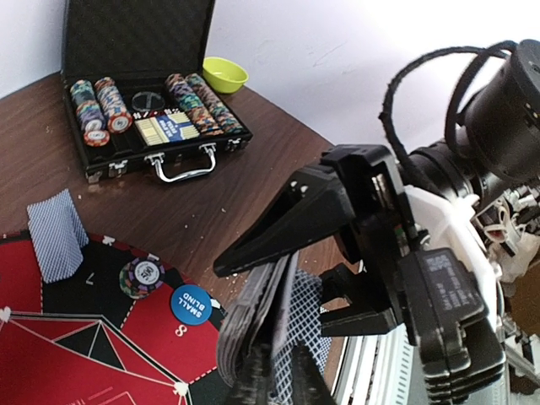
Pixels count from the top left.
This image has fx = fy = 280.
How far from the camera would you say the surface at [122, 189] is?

34.6 cm.

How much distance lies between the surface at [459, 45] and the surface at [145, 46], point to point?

67.7 cm or so.

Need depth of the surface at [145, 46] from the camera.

Its depth is about 43.2 cm.

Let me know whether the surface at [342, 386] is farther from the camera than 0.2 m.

yes

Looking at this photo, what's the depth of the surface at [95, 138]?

About 33.7 cm.

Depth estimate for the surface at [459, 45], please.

Maybe 49.1 cm.

